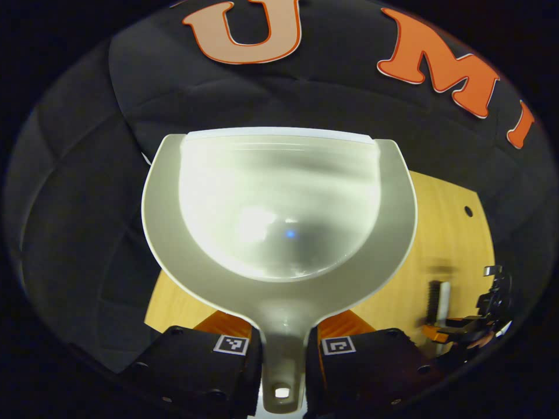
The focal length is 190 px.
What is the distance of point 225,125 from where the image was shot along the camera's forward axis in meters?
0.418

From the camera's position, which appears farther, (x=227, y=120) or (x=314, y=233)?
(x=227, y=120)

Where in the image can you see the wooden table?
[450, 244]

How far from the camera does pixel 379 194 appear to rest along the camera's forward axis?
0.500 feet

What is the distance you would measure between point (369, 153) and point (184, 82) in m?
0.408

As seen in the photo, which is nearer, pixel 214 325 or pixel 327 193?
pixel 214 325

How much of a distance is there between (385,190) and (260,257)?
12.8cm

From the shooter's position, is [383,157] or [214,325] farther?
[383,157]

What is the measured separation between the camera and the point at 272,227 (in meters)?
0.154

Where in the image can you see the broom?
(441, 302)

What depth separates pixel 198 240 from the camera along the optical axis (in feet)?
0.471

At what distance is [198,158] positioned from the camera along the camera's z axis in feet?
0.513

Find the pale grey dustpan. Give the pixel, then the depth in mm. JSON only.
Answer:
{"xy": [282, 203], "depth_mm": 158}

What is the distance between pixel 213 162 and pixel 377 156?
15.4cm

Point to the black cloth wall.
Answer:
(270, 93)

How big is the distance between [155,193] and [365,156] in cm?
18.6

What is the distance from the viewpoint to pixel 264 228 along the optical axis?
0.154 meters

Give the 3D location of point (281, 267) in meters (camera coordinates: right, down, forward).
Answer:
(0.002, 0.053, 0.143)

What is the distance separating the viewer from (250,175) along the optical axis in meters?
0.159

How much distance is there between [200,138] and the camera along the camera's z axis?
15.1 centimetres

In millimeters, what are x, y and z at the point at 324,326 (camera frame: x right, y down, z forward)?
(24, 71, 79)
